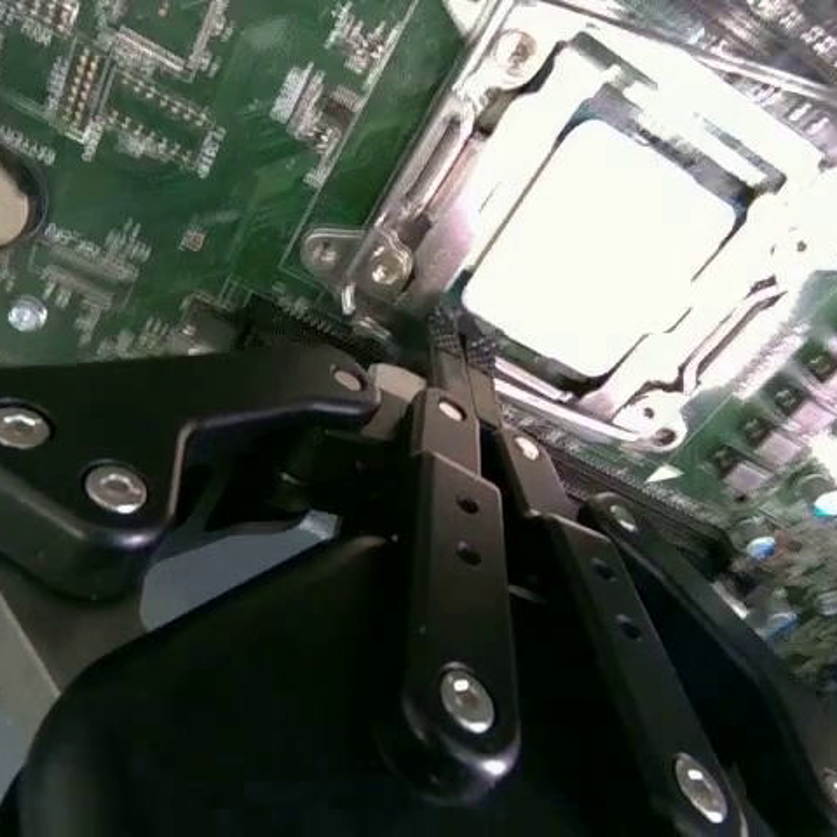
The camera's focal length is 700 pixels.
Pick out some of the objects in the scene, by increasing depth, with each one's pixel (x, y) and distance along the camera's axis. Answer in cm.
- cylindrical capacitor: [754, 536], 18.0 cm
- cylindrical capacitor: [771, 614], 19.4 cm

